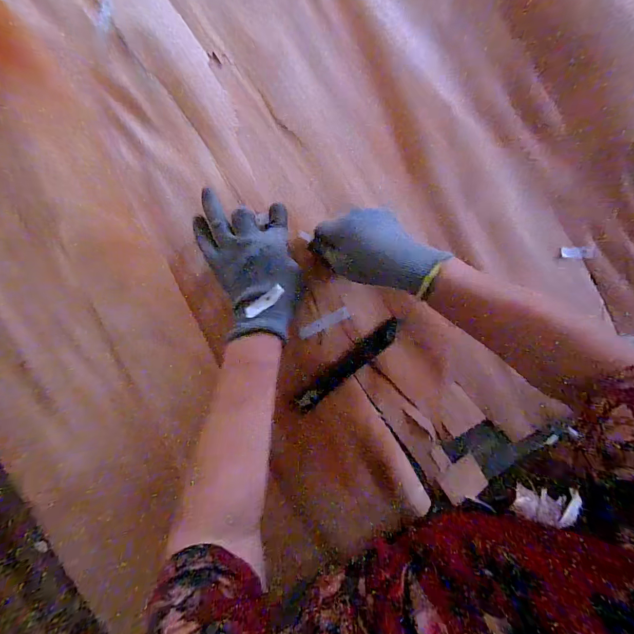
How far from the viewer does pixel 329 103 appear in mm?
402

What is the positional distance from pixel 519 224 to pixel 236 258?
1.152ft

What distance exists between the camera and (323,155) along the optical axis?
408 mm

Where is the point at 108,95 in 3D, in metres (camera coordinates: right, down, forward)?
(-0.242, -0.257, 0.377)

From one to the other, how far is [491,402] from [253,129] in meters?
0.446

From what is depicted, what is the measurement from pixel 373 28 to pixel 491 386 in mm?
463

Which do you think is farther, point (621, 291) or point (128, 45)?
point (621, 291)

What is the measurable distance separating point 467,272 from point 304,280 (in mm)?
181

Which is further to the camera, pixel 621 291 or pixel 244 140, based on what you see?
pixel 621 291

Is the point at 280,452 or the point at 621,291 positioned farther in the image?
the point at 621,291

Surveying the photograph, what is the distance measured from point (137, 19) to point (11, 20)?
0.130m

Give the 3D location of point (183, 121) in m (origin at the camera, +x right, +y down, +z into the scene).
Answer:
(-0.159, -0.231, 0.386)

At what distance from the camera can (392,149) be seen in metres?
0.413

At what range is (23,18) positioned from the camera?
35.6cm

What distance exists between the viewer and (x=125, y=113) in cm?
38.0

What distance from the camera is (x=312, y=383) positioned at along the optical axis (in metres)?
0.408

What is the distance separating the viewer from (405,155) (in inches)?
16.28

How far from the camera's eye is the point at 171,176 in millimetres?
385

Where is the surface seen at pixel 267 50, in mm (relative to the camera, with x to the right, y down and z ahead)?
(-59, -321, 390)

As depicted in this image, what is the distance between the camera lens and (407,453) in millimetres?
433

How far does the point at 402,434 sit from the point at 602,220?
0.365 m
